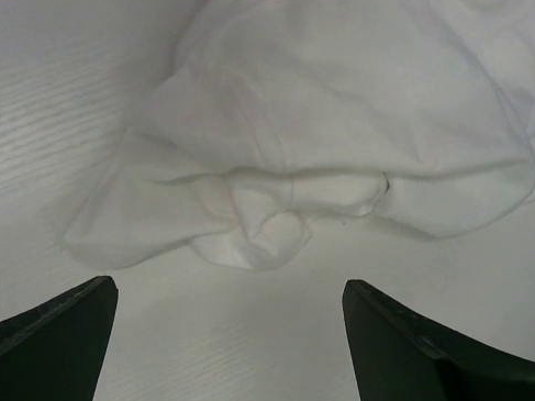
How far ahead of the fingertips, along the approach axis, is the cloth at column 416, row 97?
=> Approximately 132mm.
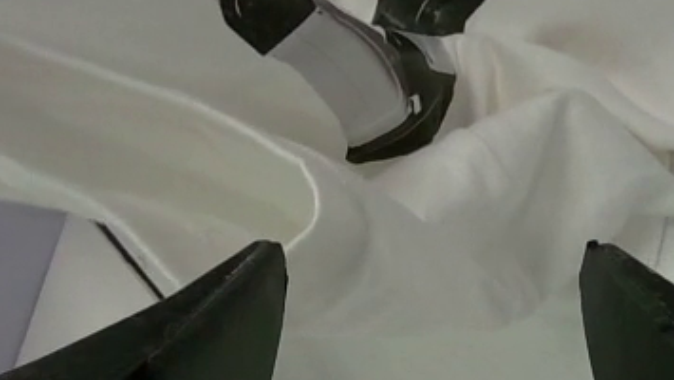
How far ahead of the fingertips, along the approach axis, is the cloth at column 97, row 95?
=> Approximately 46mm.
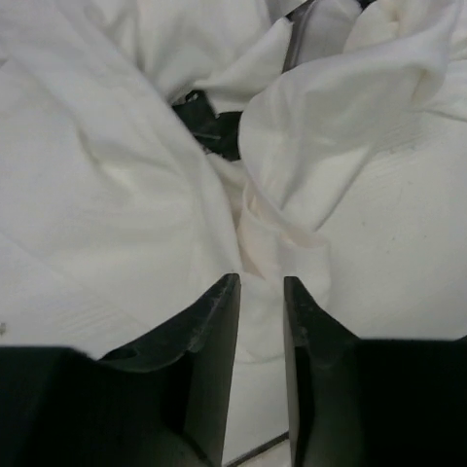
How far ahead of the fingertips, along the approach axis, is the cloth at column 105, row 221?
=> Approximately 82mm.
